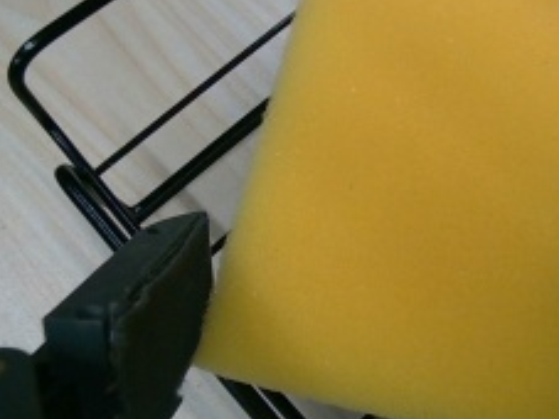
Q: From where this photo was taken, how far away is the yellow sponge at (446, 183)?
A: 0.08 metres
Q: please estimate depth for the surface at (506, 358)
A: 0.08 metres
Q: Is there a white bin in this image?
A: No
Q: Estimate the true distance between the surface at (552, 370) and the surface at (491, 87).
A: 0.05 metres
